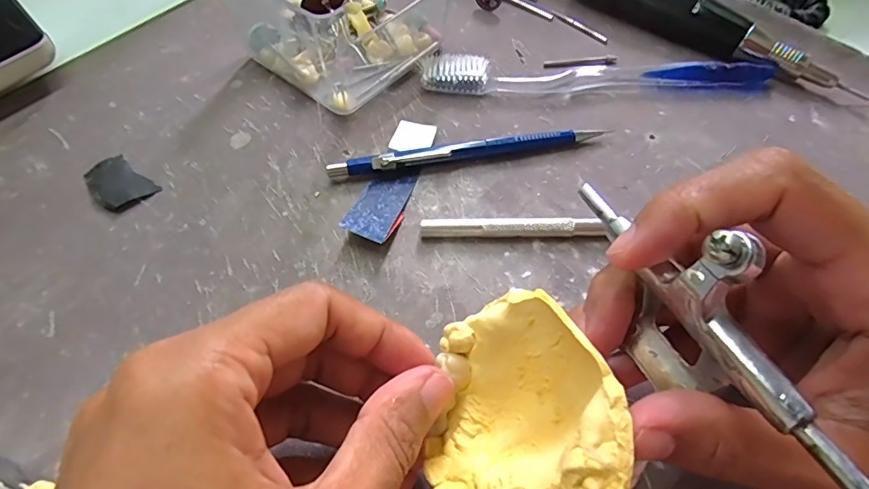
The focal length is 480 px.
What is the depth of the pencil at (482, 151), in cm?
23.0
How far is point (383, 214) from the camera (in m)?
0.21
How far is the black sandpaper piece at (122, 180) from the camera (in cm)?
22.5
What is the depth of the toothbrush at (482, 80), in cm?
25.9
